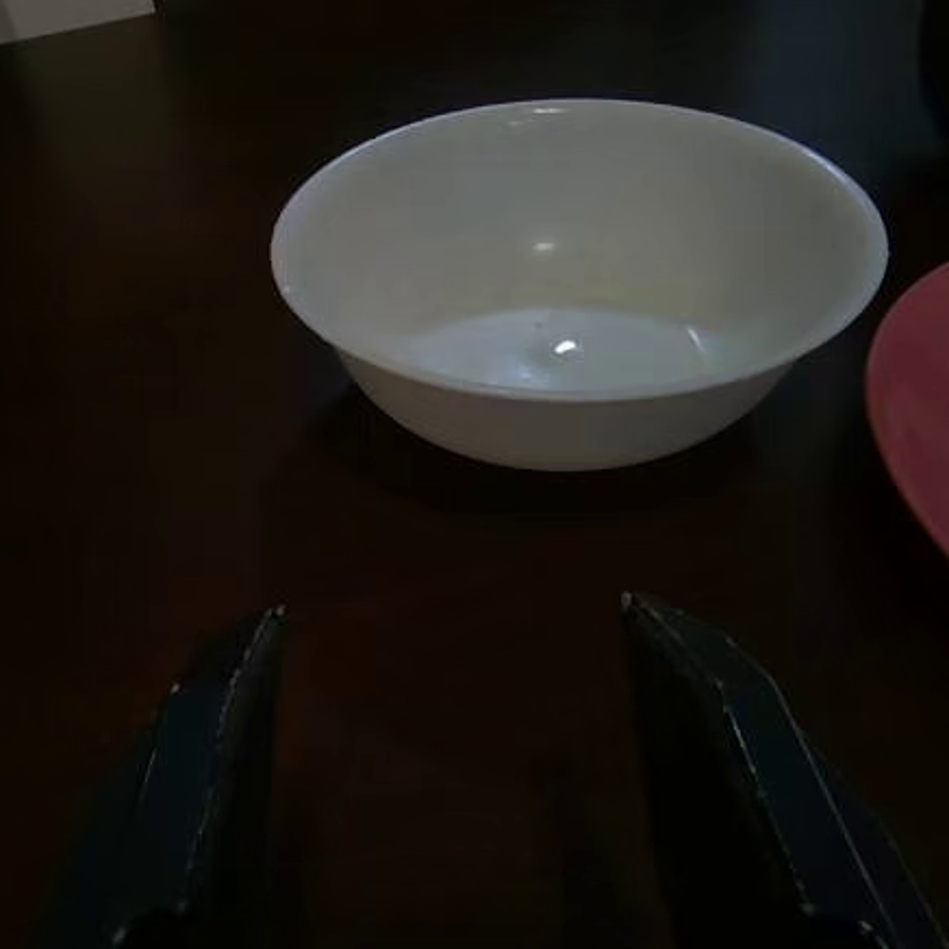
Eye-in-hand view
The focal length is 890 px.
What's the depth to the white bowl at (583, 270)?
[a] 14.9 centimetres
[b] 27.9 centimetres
b
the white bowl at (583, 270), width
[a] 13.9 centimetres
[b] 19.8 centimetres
a
